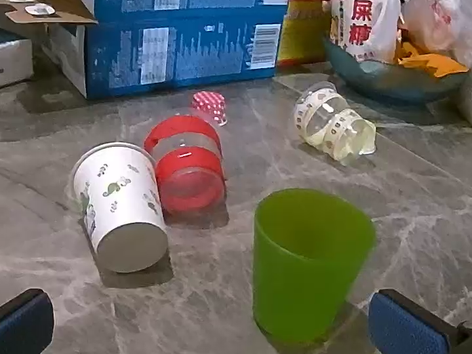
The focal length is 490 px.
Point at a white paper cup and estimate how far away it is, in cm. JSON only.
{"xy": [118, 206], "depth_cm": 32.7}
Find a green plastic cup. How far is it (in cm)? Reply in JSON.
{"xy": [307, 265], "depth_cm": 25.8}
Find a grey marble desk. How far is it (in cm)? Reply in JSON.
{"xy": [440, 235], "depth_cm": 41.9}
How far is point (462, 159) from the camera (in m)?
0.56
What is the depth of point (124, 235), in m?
0.32
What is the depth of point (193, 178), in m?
0.39
